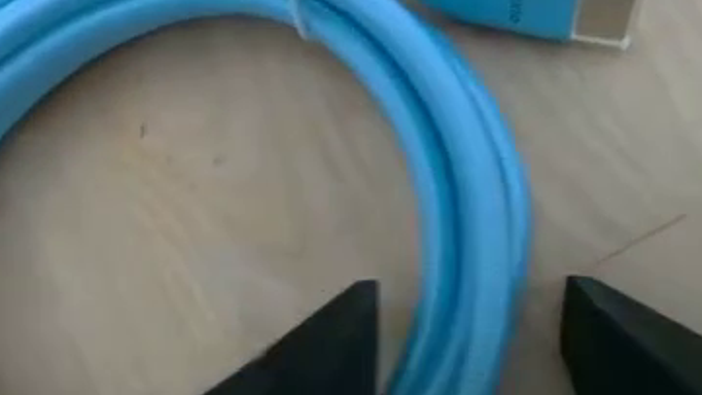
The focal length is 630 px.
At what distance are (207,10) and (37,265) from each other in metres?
0.054

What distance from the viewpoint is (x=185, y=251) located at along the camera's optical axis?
110 mm

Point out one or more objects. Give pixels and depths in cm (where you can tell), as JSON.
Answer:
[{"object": "blue USB cable", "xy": [174, 94]}, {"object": "coil", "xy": [463, 325], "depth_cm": 9.1}]

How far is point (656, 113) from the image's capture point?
0.097 metres

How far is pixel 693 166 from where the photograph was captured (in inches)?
3.72

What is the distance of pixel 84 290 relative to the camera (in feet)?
0.373

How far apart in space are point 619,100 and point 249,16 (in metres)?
0.065

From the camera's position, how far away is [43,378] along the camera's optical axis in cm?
11.3

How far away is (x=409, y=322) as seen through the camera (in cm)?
10.0

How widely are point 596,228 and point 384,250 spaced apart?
0.034 meters

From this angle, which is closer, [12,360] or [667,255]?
[667,255]

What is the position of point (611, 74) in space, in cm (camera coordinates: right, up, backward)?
(4.3, 2.0, -10.0)

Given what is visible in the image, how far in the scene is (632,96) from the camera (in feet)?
0.323

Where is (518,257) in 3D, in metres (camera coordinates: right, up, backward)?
(0.026, -0.009, -0.094)

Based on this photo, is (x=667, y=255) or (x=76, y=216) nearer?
(x=667, y=255)

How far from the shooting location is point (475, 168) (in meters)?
0.093
